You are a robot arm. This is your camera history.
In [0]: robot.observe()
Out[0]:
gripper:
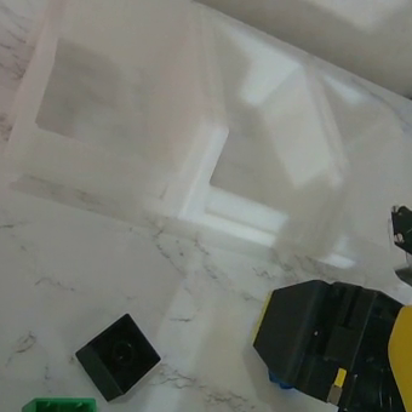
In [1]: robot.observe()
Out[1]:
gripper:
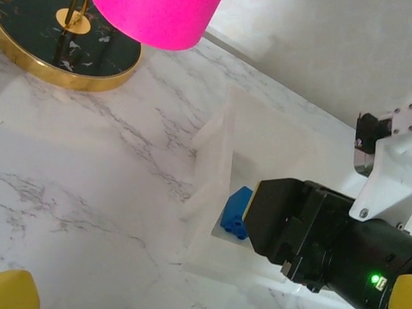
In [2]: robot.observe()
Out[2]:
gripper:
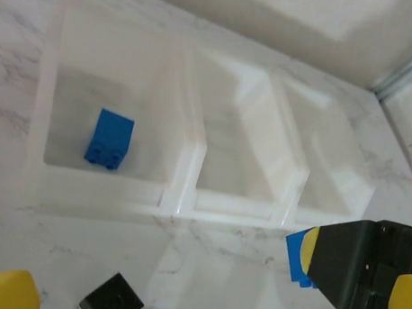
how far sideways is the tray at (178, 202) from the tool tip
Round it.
3 cm left
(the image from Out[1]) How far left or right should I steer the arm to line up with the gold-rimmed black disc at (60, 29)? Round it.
16 cm left
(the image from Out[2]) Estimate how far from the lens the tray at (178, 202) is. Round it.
30 cm
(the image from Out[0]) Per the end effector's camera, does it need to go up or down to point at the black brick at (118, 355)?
down
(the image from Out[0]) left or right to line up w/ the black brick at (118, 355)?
left
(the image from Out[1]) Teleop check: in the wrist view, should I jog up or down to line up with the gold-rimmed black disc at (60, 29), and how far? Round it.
3 cm up
